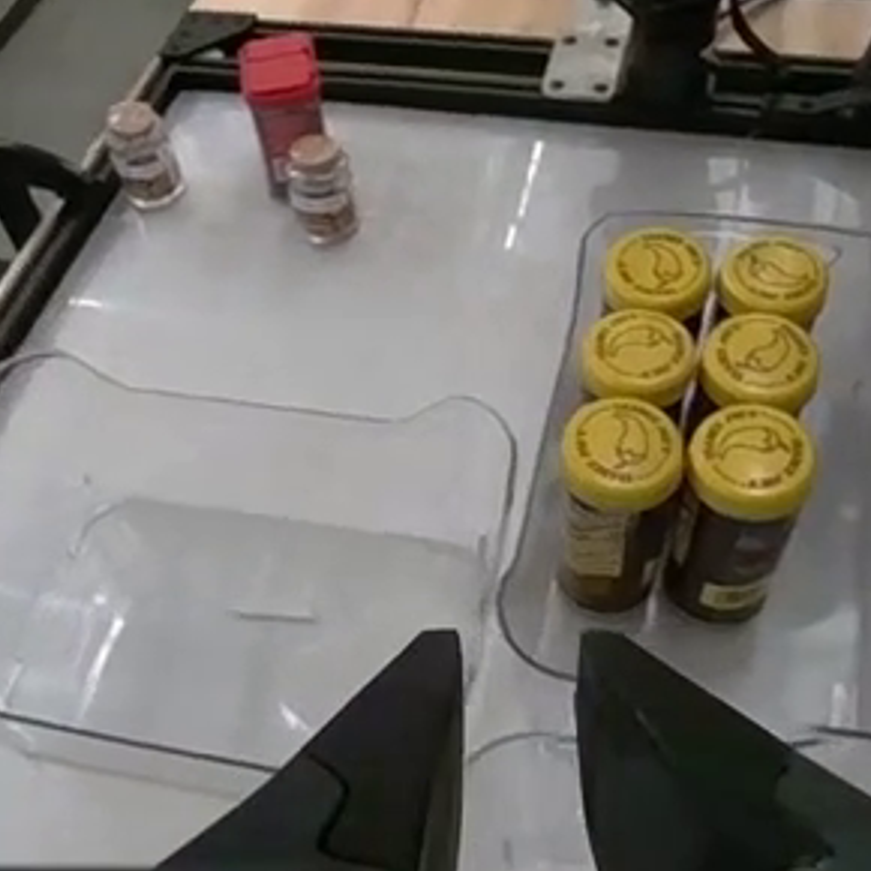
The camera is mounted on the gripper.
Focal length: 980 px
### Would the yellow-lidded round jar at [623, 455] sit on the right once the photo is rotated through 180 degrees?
no

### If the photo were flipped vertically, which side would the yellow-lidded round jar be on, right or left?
right

